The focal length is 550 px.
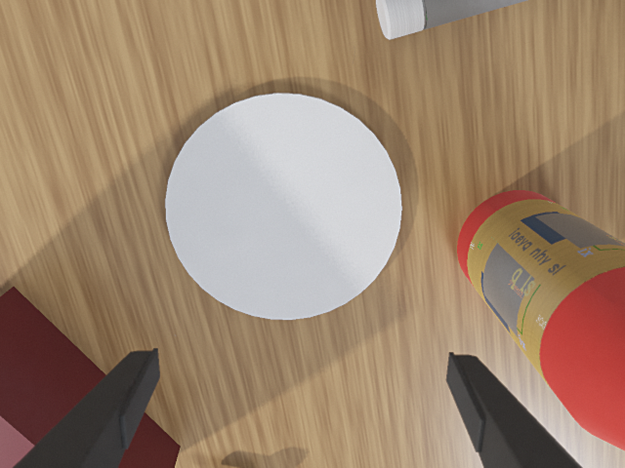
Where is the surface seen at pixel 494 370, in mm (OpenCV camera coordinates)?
(85, 64, 258)

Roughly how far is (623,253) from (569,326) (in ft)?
0.10

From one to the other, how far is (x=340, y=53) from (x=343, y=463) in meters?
0.19

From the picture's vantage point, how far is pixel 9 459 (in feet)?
0.64

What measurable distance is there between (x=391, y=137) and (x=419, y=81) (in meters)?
0.02

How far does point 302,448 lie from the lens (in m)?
0.27

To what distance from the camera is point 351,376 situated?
256 millimetres

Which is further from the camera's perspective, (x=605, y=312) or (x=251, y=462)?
(x=251, y=462)

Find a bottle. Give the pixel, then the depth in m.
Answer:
[555, 299], 0.156 m

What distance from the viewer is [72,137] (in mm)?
216

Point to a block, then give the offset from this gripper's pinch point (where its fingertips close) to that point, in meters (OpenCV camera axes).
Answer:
(54, 388), offset (-0.101, 0.033, 0.098)

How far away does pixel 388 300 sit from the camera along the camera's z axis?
9.60 inches

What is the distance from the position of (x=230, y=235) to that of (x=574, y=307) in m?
0.13

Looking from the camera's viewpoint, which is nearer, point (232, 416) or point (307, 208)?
point (307, 208)

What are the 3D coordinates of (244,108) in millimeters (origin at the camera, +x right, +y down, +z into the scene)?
(-26, -48, 211)

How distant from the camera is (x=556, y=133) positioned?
22.2 centimetres

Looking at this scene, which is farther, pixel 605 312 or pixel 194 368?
pixel 194 368

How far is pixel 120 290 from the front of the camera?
0.24 m

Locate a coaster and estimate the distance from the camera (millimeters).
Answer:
(283, 206), 224 millimeters

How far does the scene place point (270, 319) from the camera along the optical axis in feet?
0.80
